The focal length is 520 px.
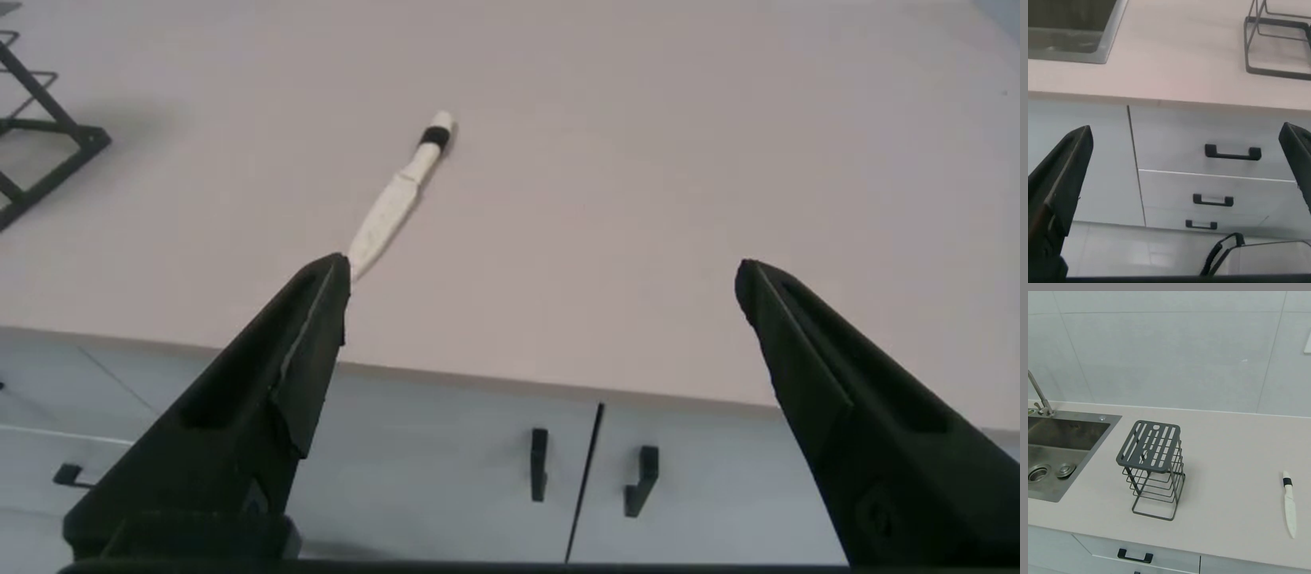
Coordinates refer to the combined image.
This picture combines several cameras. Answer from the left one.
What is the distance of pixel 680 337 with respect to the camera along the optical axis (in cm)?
32.2

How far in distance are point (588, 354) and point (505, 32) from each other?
466 millimetres

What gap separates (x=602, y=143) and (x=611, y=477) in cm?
29.0

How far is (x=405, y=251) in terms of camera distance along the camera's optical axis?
0.38m

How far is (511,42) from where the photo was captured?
61.4 cm

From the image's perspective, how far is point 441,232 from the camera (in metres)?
0.39

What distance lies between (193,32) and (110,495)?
2.460 feet

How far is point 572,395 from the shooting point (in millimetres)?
319

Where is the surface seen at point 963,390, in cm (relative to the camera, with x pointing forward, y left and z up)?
(29.2, -25.9, -6.0)

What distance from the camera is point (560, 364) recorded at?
0.31 m

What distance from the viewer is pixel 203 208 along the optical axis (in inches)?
16.36

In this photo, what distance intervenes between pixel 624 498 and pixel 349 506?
1.054 ft

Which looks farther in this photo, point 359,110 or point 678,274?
point 359,110

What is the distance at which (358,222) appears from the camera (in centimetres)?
39.9

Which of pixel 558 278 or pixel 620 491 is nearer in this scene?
pixel 558 278

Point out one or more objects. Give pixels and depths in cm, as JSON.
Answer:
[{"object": "knife", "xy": [395, 199], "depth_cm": 41.1}]

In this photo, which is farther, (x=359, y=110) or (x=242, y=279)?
(x=359, y=110)

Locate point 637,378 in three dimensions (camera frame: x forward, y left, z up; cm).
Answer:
(30.6, -7.7, -5.6)
